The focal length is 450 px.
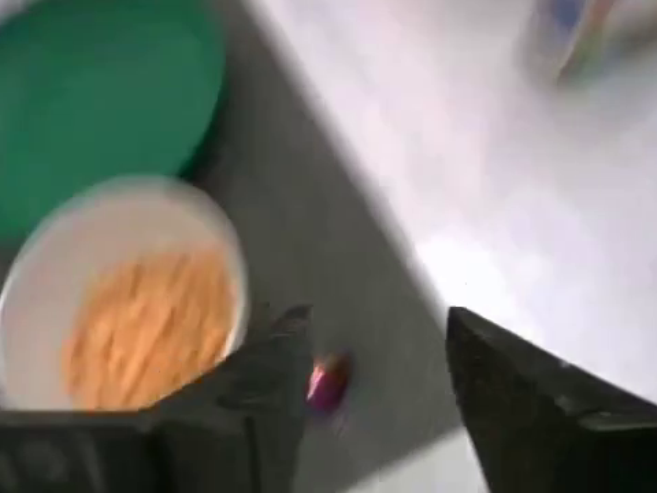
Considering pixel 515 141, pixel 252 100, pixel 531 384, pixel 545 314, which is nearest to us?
pixel 531 384

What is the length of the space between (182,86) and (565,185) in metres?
0.30

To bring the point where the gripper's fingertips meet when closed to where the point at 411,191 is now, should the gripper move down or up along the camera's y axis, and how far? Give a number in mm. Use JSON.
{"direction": "up", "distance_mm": 59}

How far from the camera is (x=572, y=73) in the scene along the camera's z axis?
32.6 cm

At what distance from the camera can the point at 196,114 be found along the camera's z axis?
1.151 ft

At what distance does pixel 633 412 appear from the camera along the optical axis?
0.186 feet

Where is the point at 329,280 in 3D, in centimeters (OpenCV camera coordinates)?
(0.1, 2.3, 30.8)

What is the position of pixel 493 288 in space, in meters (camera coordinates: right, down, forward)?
(0.109, 0.028, 0.289)

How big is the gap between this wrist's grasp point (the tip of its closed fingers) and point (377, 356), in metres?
0.19

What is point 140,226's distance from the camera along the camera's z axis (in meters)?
0.29

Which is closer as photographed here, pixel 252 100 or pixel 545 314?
pixel 545 314

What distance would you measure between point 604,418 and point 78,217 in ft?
0.96

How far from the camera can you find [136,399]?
26.6cm

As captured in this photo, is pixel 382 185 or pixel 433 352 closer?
pixel 433 352

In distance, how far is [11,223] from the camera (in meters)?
0.34

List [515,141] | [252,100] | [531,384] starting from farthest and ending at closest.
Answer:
[252,100]
[515,141]
[531,384]

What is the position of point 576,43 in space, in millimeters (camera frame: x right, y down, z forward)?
(173, -142, 303)

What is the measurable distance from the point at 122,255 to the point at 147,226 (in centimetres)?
3.1

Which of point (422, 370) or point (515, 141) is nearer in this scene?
point (422, 370)

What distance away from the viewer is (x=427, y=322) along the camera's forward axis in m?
0.29

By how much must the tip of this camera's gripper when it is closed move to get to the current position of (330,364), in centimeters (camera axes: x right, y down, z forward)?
(-1.2, 5.7, 17.7)

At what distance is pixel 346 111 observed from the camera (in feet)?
1.14

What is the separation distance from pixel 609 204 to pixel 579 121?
66 millimetres

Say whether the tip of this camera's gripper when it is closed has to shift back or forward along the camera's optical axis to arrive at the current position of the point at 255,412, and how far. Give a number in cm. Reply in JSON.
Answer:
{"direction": "back", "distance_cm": 4.8}

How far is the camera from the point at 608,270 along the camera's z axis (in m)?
0.28

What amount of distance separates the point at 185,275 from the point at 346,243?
0.11m

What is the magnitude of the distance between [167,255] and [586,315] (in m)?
0.28
